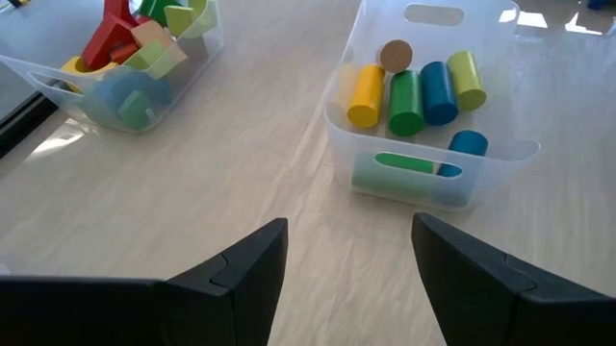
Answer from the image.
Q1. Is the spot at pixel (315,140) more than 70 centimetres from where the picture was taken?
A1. No.

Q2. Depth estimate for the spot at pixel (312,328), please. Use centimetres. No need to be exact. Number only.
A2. 21

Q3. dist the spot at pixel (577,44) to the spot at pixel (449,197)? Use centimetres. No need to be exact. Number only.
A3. 30

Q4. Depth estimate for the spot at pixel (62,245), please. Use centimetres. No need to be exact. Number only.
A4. 25

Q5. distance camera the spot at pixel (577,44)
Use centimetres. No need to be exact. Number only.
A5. 36

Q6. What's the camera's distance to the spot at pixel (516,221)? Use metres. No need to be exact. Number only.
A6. 0.25

